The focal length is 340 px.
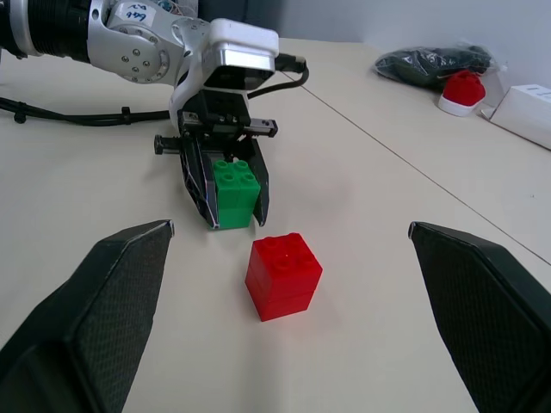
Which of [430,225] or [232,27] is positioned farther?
[232,27]

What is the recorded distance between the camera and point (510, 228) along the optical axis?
0.323m

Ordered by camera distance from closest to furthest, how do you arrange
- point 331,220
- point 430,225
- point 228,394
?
point 430,225, point 228,394, point 331,220

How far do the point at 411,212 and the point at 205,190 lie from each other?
197 millimetres

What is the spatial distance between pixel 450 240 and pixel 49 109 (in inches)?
15.03

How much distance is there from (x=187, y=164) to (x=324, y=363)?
0.521 feet

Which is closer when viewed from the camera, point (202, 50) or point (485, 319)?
point (485, 319)

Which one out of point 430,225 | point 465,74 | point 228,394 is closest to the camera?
point 430,225

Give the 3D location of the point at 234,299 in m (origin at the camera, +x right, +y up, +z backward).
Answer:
(-0.022, -0.059, -0.208)

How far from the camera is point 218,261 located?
0.751 ft

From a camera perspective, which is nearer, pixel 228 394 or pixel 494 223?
pixel 228 394

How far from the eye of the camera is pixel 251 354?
0.183 metres

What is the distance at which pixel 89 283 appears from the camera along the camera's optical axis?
0.061 m

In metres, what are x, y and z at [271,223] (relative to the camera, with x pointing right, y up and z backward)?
(0.001, -0.015, -0.269)

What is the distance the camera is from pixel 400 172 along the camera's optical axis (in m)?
0.375

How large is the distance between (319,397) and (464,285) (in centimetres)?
12.7

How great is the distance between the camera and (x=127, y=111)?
1.104 ft

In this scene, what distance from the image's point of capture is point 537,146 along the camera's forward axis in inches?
21.00

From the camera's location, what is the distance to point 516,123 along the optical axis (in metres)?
0.571

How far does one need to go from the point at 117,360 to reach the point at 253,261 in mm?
135

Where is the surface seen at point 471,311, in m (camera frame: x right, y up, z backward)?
(0.043, -0.023, -0.071)

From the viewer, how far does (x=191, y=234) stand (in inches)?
9.59
